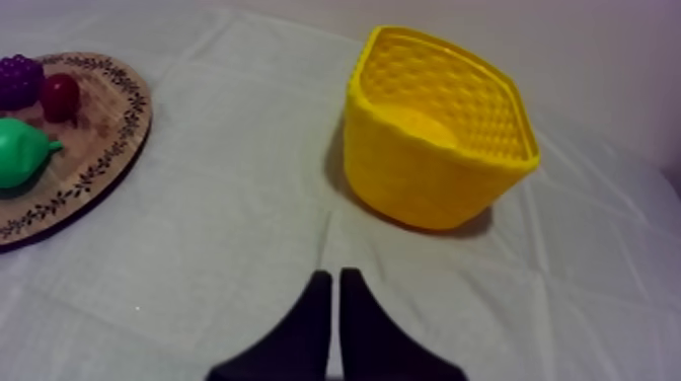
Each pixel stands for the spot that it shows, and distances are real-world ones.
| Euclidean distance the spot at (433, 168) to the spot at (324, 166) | 12.7 centimetres |
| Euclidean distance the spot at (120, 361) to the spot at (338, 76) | 42.4 centimetres |
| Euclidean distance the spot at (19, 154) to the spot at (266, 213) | 22.8 centimetres |
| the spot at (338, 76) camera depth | 51.1 centimetres |
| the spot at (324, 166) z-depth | 38.5 centimetres |
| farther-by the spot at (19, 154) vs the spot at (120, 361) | 3.5 centimetres |
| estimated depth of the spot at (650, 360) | 32.0 centimetres |
